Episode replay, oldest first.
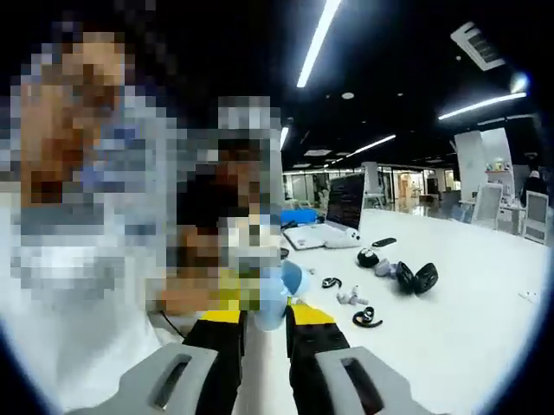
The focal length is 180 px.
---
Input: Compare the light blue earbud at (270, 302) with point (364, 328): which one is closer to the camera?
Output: the light blue earbud at (270, 302)
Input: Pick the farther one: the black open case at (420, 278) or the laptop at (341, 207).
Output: the laptop
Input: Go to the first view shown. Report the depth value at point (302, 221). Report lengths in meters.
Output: approx. 1.224 m
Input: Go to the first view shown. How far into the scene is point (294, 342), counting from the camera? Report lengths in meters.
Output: approx. 0.064 m
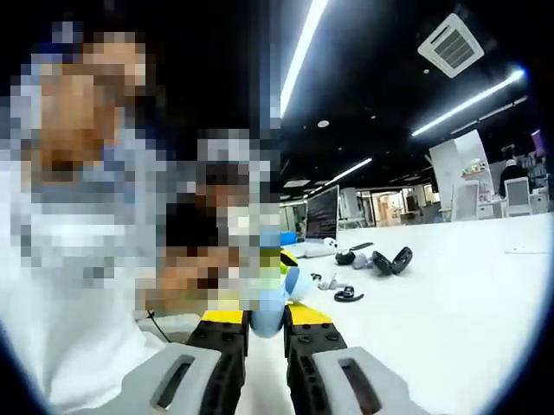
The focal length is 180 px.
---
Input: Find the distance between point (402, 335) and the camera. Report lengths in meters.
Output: approx. 0.119 m
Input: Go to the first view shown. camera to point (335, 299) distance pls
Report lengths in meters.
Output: approx. 0.299 m
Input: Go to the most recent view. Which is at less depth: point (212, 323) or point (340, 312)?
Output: point (212, 323)
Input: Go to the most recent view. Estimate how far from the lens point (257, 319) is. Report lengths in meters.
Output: approx. 0.093 m
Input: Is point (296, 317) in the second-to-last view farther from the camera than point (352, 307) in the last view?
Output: no
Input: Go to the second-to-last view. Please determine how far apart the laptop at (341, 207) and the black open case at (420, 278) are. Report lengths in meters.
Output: approx. 0.558 m
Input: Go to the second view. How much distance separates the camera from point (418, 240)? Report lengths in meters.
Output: approx. 0.502 m
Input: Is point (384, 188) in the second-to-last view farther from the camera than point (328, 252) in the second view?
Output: yes
